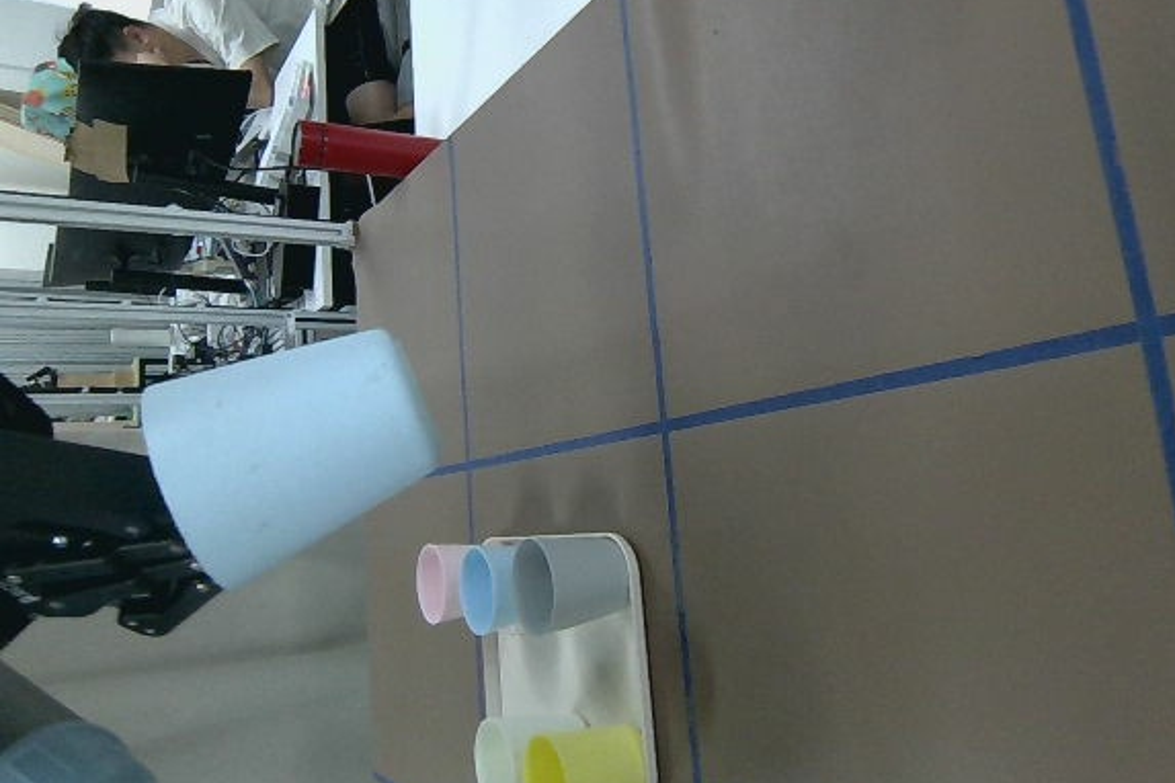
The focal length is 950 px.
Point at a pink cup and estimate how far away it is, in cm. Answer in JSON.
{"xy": [439, 560], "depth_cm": 91.7}
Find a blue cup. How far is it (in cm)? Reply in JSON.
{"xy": [489, 564], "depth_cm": 81.4}
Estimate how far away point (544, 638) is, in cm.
90.9
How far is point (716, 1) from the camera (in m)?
0.72
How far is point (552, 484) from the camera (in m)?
0.91
